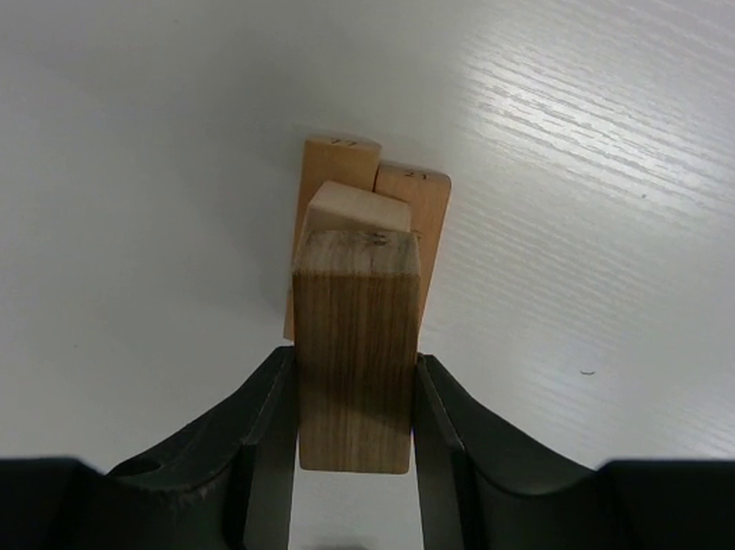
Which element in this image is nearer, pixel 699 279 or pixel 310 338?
pixel 310 338

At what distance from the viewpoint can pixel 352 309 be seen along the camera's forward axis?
5.00 inches

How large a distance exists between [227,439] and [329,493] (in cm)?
18.4

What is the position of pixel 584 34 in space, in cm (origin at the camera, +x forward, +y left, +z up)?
(16.9, -6.7, 7.4)

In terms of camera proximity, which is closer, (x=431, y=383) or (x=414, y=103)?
(x=431, y=383)

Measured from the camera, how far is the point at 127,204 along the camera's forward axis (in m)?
0.205

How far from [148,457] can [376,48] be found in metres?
0.144

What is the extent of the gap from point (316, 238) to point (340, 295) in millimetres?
20

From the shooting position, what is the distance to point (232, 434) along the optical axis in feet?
0.279

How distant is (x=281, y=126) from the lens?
7.42 inches

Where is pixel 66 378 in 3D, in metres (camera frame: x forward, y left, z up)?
(0.239, 0.133, -0.046)

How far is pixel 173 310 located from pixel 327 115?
0.329 ft

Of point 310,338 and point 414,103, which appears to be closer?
point 310,338

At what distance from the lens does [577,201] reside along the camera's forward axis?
18.9 centimetres

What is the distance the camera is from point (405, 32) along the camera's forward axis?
174 millimetres

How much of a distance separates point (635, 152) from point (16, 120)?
0.710 ft

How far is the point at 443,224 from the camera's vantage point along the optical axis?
197 millimetres

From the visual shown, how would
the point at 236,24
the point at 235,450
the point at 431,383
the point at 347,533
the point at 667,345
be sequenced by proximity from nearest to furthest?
the point at 235,450 → the point at 431,383 → the point at 236,24 → the point at 667,345 → the point at 347,533

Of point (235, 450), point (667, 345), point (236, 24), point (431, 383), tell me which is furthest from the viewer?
point (667, 345)

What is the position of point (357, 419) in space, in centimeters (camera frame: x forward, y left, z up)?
(13.8, 0.3, -3.6)

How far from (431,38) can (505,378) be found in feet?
0.425

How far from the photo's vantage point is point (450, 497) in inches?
3.25

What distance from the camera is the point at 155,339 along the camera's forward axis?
22.7 cm
